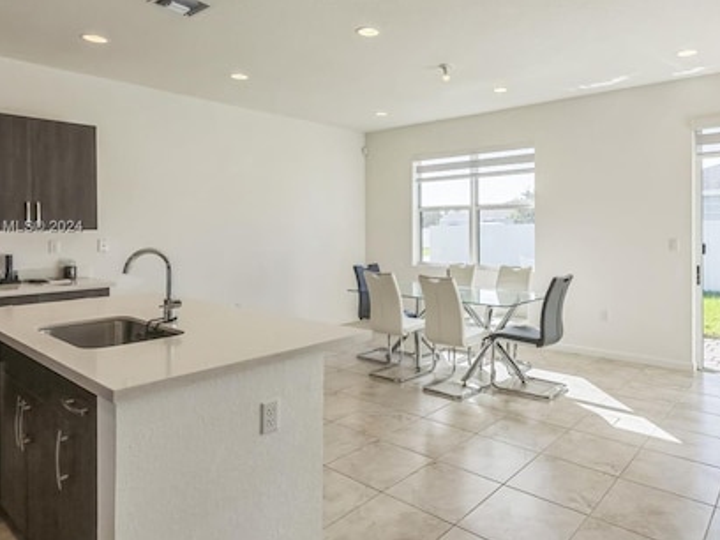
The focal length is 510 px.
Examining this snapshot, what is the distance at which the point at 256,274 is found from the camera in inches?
238

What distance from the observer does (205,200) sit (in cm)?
553

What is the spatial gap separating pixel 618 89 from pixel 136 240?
4.86m

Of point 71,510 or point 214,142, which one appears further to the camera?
point 214,142

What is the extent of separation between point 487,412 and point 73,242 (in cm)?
374

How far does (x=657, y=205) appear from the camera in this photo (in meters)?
4.51

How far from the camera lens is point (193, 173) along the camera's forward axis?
17.7 feet

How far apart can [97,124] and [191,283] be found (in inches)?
67.7

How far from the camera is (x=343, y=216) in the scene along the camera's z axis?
704cm

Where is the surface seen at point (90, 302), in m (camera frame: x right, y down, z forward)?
(-1.45, 0.16, 3.01)

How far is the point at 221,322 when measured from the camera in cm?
244

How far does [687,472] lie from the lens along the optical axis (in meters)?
2.69

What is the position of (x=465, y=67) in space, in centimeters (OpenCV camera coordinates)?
(88, -170, 404)

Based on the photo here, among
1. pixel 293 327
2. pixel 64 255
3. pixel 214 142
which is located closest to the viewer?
pixel 293 327

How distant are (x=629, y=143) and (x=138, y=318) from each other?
4.48m

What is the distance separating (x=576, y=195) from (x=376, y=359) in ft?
8.82

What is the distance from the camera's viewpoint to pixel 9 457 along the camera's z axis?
7.84 ft

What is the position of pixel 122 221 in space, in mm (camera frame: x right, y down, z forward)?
(-2146, -471, 4954)

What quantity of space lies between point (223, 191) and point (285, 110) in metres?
1.16

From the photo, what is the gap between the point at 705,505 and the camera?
7.77 feet

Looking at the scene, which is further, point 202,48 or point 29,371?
point 202,48

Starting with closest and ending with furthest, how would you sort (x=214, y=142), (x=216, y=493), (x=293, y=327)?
(x=216, y=493) → (x=293, y=327) → (x=214, y=142)
